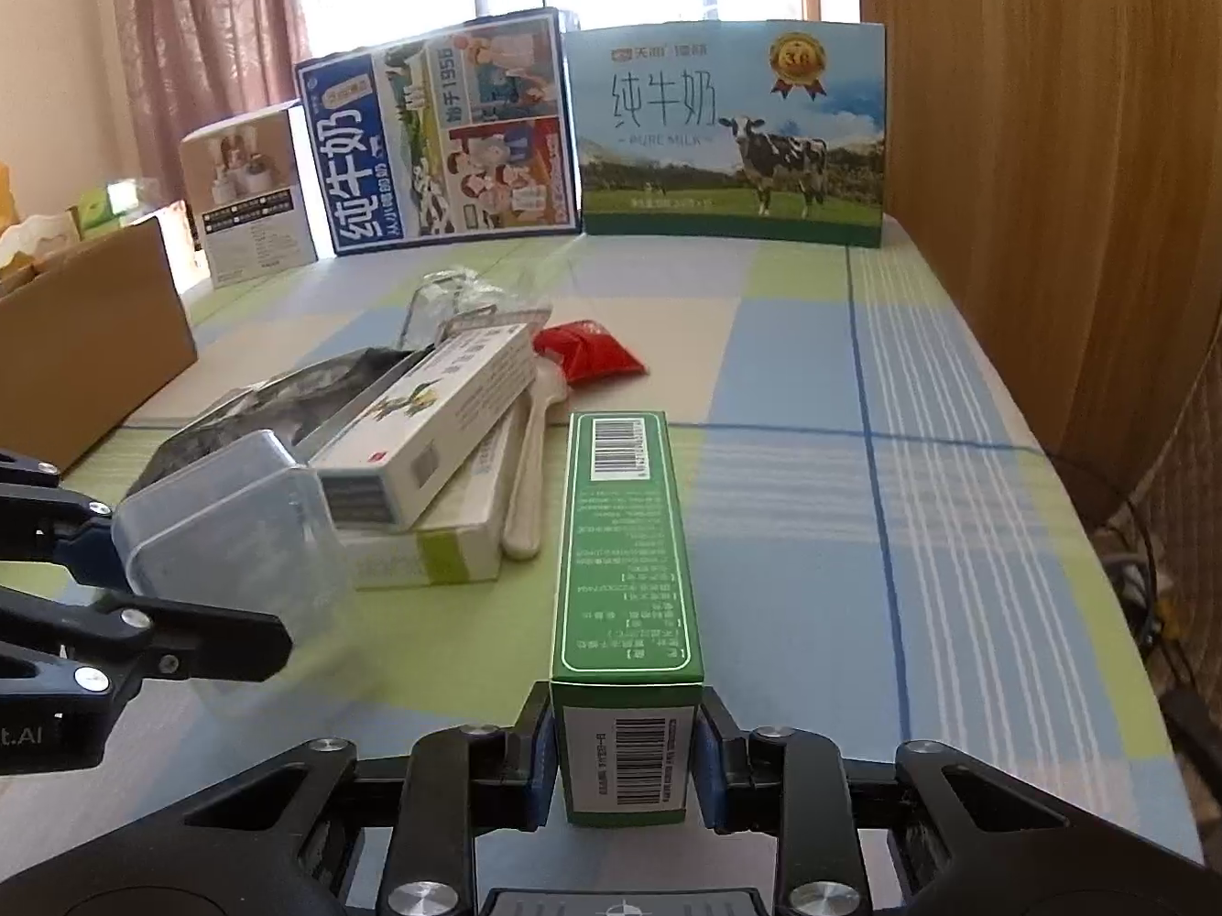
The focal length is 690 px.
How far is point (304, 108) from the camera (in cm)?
53.9
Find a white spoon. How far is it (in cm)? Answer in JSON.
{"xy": [525, 505], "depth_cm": 26.9}
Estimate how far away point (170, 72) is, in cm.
130.3
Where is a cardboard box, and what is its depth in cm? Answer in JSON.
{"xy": [47, 360], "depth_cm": 31.9}
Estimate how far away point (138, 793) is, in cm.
17.0
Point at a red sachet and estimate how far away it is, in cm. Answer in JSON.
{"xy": [581, 348], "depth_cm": 34.8}
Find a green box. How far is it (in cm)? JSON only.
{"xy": [627, 649], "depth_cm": 11.4}
